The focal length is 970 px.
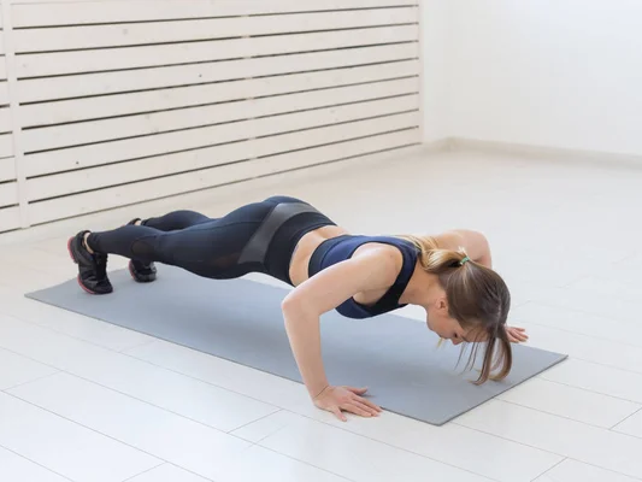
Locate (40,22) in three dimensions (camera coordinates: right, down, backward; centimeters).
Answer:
(-129, -100, -448)

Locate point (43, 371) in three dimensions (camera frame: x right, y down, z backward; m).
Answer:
(-0.85, 0.40, -2.98)

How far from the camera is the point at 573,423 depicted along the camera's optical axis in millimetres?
2526

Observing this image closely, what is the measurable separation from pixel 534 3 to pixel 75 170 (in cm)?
330

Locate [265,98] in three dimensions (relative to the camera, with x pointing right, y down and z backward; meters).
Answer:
(-0.32, -0.82, -5.61)

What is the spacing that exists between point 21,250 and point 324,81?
229 centimetres

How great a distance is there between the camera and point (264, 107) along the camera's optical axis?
5.60 m

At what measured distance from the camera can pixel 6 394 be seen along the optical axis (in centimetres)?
282

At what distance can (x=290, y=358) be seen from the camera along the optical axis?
300 centimetres

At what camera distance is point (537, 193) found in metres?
5.37

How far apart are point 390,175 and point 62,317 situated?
9.79ft

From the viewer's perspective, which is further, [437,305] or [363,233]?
[363,233]

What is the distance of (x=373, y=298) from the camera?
2.72 m

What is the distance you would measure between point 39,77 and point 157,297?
4.84 feet

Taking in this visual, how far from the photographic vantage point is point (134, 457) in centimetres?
240

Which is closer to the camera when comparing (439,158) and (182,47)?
(182,47)

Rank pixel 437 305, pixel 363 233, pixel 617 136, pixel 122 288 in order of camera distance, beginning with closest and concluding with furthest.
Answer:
pixel 437 305, pixel 122 288, pixel 363 233, pixel 617 136

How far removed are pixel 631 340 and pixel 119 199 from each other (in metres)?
2.77

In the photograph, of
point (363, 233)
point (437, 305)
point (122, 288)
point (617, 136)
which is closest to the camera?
point (437, 305)

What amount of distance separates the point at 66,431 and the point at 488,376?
1.17m

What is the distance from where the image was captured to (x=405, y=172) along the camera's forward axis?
611 cm

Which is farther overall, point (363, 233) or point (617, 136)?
point (617, 136)

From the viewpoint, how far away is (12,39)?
4.38 meters
